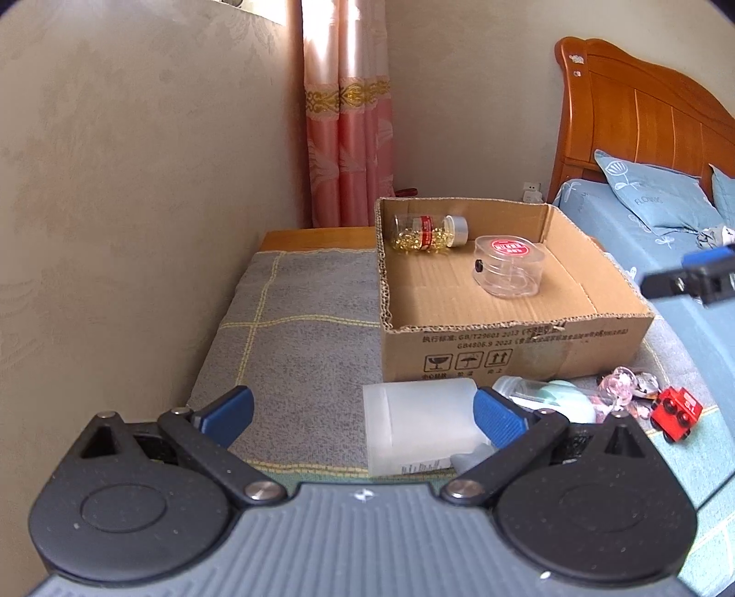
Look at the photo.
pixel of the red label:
(511, 247)
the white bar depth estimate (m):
not visible
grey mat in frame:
yes
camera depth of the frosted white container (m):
0.212
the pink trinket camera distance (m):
0.216
